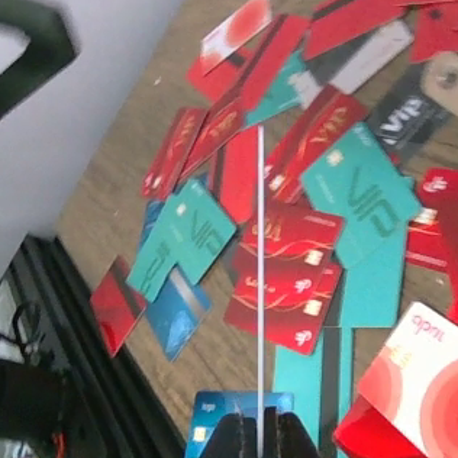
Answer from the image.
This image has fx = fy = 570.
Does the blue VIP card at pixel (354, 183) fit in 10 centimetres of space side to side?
yes
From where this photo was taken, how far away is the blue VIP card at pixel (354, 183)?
about 34 centimetres
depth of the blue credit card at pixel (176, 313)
about 42 centimetres
